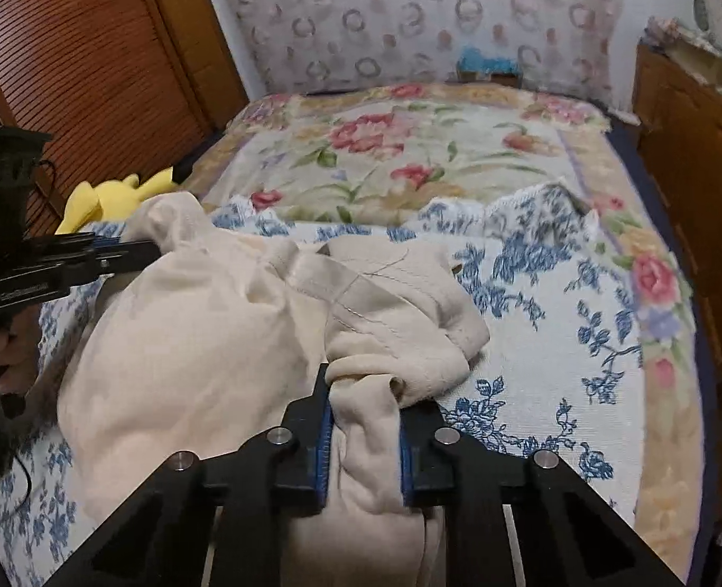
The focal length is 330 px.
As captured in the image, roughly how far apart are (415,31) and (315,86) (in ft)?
2.336

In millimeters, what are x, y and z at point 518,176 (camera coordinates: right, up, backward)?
(344, 255, -625)

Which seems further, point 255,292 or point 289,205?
point 289,205

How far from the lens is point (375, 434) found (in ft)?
0.279

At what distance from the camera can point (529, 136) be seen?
728 mm

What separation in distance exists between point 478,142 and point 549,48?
1073 millimetres

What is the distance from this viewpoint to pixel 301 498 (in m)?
0.066

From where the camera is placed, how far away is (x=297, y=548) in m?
0.065

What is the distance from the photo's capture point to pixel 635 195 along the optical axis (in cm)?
53.3

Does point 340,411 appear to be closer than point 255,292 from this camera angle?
Yes

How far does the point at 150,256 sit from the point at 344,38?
72.97 inches

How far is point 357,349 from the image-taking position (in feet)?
0.371

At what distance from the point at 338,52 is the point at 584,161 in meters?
1.508

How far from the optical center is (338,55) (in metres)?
1.506

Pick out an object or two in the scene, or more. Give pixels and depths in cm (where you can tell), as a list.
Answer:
- bed (417, 143): 78.1 cm
- seamed band (364, 295)

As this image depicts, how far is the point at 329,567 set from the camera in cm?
6.4

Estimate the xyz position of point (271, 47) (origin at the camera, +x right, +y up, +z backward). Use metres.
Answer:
(-0.549, 1.505, -1.541)

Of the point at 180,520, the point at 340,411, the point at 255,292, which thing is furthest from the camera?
the point at 255,292
